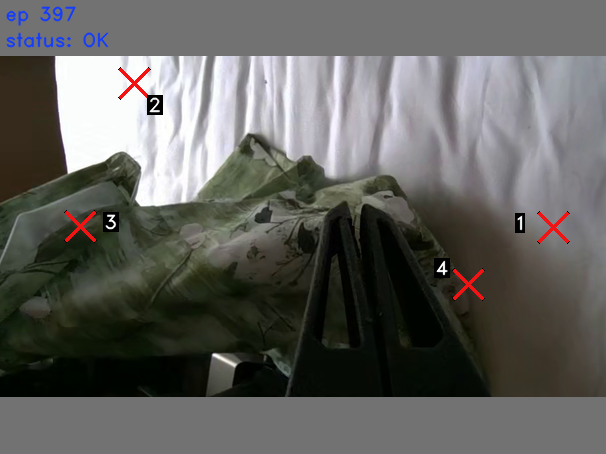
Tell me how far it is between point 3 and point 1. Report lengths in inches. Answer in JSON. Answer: {"answer_in": 14.3}
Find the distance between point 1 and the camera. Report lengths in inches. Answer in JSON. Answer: {"answer_in": 12.3}
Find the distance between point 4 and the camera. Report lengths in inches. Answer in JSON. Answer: {"answer_in": 14.3}
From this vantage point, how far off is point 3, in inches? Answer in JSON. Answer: {"answer_in": 13.0}
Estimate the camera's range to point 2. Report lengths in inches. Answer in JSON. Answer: {"answer_in": 26.2}
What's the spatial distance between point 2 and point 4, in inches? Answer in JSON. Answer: {"answer_in": 22.6}
